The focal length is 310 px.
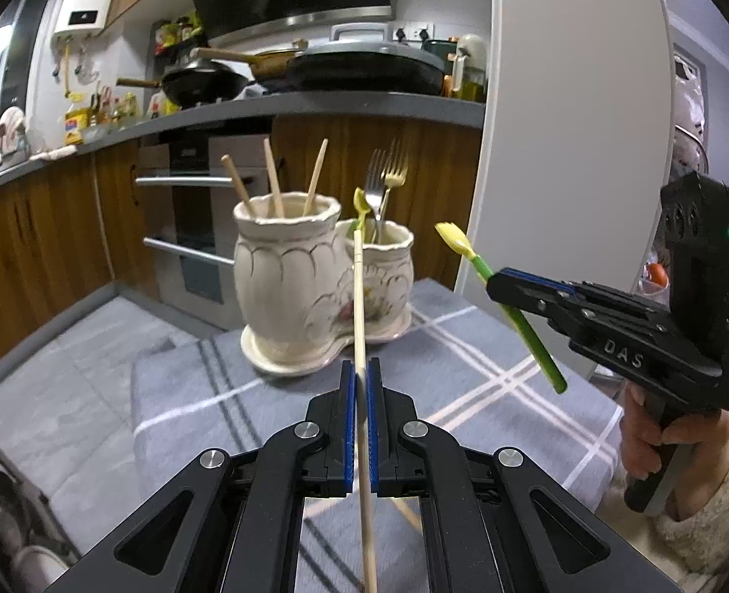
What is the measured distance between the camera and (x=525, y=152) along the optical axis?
337 millimetres

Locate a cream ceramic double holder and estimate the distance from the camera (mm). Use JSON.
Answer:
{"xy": [308, 285], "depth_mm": 222}

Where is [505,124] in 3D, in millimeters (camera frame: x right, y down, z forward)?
(190, -230, 334)

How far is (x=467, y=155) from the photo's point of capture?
0.47 meters

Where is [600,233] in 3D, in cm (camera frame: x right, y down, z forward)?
(32.0, -8.5, 31.9)

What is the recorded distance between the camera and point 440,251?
56.7cm

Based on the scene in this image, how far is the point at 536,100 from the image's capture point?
0.30m

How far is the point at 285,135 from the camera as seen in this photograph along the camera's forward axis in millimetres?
562

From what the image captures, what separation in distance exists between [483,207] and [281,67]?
69.2 cm

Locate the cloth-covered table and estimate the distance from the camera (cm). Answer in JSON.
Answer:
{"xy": [487, 364], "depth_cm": 31.3}

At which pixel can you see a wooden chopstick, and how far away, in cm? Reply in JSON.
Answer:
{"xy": [360, 315], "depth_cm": 15.2}

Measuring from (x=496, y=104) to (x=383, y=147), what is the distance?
0.23 metres

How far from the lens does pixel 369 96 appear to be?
451mm

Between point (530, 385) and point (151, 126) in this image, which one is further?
point (151, 126)

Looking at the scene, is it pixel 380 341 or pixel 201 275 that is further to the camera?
pixel 201 275

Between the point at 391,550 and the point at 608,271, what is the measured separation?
42.1 cm

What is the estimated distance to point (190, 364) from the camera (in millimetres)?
268

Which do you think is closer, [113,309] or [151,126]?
[151,126]

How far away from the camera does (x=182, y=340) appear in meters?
1.02

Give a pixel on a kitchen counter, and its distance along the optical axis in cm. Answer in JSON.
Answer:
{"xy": [263, 111], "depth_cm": 52.2}

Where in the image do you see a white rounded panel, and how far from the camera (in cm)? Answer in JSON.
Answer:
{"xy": [571, 141], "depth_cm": 29.6}

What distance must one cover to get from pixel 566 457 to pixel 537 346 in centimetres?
13.8
